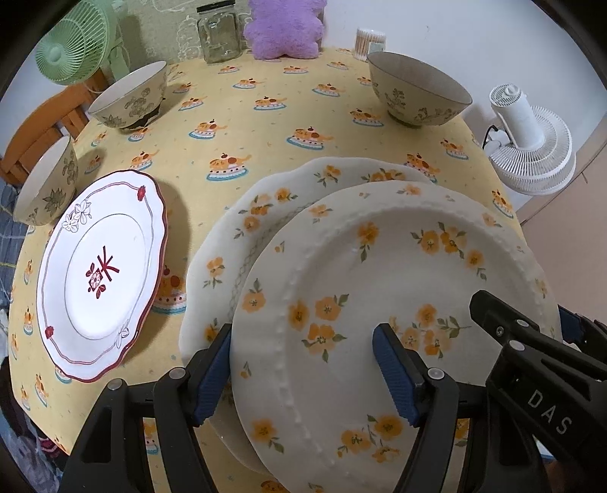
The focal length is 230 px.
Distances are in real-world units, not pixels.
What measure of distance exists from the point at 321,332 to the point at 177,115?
0.308 meters

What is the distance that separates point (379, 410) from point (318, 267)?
0.086 meters

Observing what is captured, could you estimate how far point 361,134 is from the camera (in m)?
0.209

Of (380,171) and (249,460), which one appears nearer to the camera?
(249,460)

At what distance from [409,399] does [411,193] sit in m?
0.116

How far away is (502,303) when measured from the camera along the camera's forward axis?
0.087m

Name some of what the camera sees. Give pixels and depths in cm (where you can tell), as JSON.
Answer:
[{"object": "purple plush toy", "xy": [285, 27]}, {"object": "green fan", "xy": [72, 41]}, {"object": "yellow tablecloth", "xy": [265, 125], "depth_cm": 21.0}, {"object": "cotton swab holder", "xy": [370, 39]}, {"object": "glass jar", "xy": [220, 34]}]

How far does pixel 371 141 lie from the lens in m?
0.205

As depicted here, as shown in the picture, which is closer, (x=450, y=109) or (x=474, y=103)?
(x=450, y=109)

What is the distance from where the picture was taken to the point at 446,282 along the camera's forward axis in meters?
0.130

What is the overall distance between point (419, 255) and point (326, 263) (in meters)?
0.061

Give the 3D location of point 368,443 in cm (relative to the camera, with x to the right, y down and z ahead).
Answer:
(3.3, 9.4, 9.3)

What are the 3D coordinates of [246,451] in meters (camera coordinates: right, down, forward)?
(-0.028, 0.089, 0.082)

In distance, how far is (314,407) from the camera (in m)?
0.094

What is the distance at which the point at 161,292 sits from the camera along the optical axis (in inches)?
5.71

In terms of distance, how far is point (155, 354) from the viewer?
0.423 feet

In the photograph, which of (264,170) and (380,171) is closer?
(380,171)

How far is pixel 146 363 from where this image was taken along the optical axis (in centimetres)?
12.6
